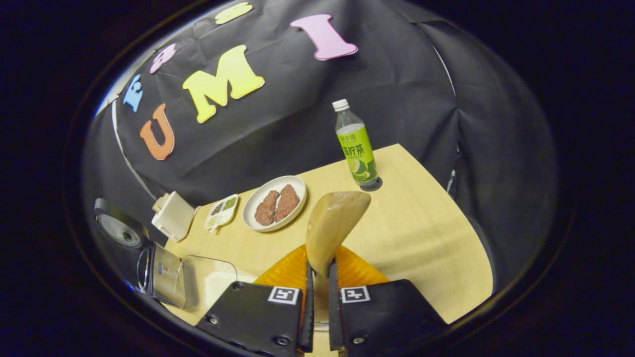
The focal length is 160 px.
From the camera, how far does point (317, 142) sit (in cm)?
58.6

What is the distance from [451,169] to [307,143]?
2.424 ft

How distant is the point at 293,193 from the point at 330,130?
0.994 ft

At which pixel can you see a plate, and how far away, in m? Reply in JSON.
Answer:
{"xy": [275, 185], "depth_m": 0.490}

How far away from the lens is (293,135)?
0.57 metres

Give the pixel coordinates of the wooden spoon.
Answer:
(335, 223)

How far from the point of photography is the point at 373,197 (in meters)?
0.32

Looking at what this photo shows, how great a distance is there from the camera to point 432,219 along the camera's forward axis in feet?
0.72

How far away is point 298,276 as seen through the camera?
0.284ft

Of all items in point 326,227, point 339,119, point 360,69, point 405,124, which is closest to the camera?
point 326,227

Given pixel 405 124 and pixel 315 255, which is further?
pixel 405 124

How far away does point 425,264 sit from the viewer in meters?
0.17

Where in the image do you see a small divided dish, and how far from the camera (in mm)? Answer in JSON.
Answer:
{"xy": [222, 212], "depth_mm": 494}

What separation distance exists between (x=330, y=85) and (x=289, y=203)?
45.4 centimetres

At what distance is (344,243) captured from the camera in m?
0.26

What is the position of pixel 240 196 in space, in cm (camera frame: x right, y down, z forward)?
(-30.5, 6.6, 56.7)

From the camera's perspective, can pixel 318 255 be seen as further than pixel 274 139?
No

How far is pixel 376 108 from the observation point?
496mm

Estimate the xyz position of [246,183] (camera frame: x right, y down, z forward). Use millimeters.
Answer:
(-335, 13, 685)

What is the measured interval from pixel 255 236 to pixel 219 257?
14.8cm

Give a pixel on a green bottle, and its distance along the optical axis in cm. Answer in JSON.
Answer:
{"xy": [356, 146], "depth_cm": 28.9}

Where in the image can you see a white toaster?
(173, 216)

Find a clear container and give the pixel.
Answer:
(208, 280)
